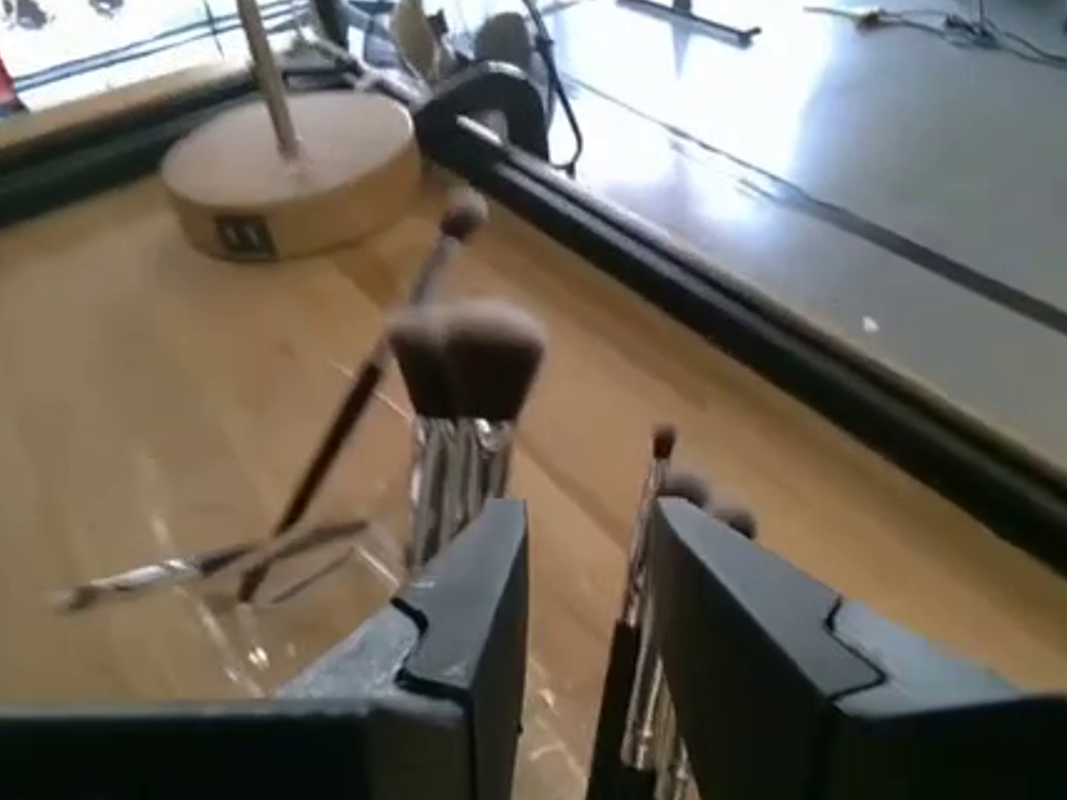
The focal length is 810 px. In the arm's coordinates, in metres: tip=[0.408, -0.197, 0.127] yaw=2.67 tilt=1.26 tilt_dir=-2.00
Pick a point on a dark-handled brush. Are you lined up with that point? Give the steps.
Dark-handled brush: at (617, 783)
Going straight down, the gripper lands at: (622, 737)
Error right in the image: about -0.002 m
Error up in the image: about -0.004 m
Image right, in the arm's axes = (cos(yaw), sin(yaw)) = (cos(2.67), sin(2.67)) = (-0.891, 0.454)
Image up, in the arm's axes = (-sin(yaw), cos(yaw)) = (-0.454, -0.891)
Move = error right * image right + error up * image up = -0.002 * (-0.891, 0.454) + (-0.004) * (-0.454, -0.891) = (0.004, 0.003) m
New position = tip + move = (0.408, -0.197) + (0.004, 0.003) = (0.412, -0.194) m
Length of the move = sqrt(0.004^2 + 0.003^2) = 0.005 m
Lined up (within 0.02 m)? 0.005 < 0.02, so yes
